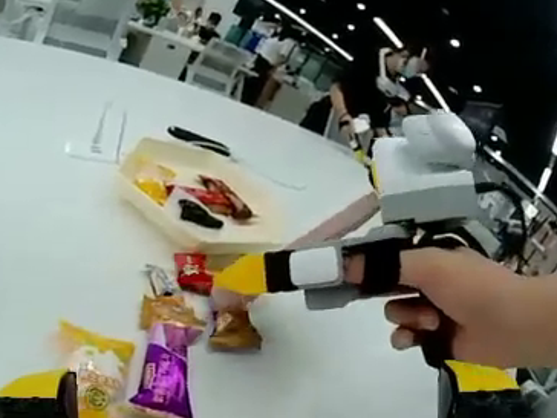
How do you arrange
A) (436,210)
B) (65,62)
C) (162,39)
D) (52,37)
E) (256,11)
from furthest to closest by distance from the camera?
(256,11), (162,39), (52,37), (65,62), (436,210)

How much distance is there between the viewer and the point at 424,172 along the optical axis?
0.616ft

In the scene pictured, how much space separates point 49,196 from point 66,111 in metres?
0.23

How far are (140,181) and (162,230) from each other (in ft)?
0.22

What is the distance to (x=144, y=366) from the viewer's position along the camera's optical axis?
170 millimetres

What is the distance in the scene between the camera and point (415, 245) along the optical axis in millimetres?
183

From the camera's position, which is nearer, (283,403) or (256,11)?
(283,403)

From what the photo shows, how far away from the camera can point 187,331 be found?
0.21 metres

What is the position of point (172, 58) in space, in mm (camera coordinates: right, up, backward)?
(-880, 1286, -2442)

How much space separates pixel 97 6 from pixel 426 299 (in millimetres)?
1810

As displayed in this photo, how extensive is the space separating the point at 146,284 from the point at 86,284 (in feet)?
0.16

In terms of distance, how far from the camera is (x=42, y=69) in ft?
1.57

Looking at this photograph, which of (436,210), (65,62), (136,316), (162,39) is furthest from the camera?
(162,39)

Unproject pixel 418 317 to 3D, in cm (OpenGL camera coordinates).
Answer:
(9.0, -6.8, -18.5)

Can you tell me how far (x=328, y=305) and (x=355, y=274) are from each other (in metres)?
0.03

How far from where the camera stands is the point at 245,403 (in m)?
0.20

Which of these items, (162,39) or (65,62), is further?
(162,39)

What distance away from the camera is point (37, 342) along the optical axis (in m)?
0.14

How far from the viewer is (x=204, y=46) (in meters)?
2.66

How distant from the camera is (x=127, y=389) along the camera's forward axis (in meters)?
0.16

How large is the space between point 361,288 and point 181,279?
0.15 m

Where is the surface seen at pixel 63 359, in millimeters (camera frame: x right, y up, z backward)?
(-123, -86, -142)

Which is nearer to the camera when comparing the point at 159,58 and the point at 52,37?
the point at 52,37
